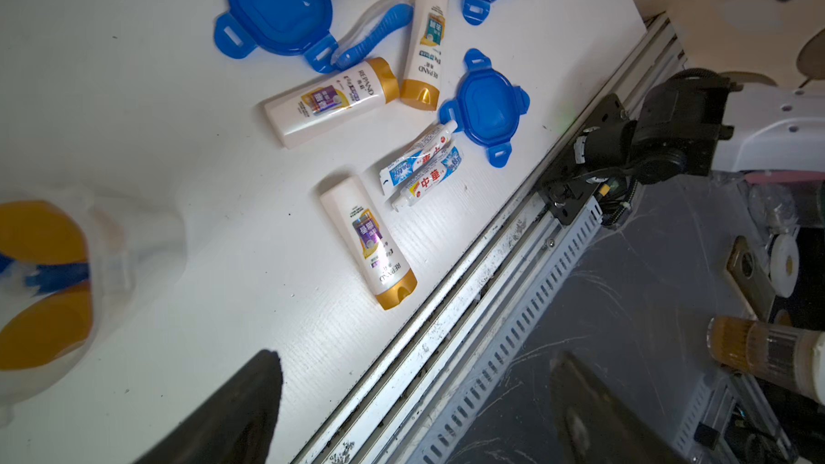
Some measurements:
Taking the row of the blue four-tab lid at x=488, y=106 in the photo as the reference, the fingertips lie below it.
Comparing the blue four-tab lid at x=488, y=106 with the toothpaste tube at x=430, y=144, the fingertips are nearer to the toothpaste tube.
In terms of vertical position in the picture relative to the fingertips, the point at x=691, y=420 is further down.
